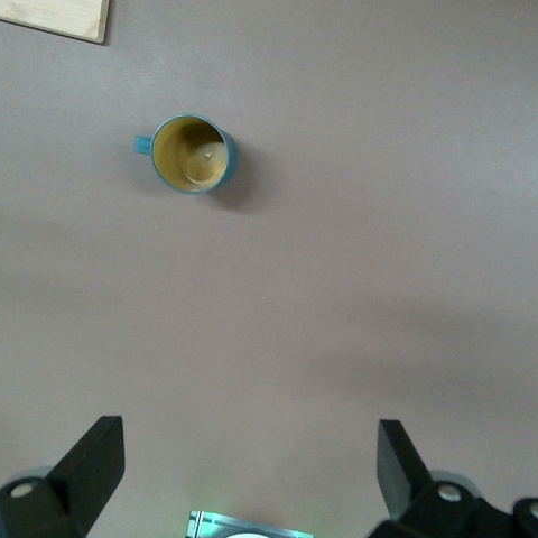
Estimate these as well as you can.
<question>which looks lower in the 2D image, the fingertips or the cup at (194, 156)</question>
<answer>the fingertips</answer>
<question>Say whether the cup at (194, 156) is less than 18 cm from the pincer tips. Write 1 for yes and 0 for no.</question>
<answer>0</answer>
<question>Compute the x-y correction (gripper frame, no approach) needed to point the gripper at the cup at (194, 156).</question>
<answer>left 9.6 cm; up 15.8 cm</answer>
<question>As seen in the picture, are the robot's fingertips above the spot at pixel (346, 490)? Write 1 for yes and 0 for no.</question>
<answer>1</answer>
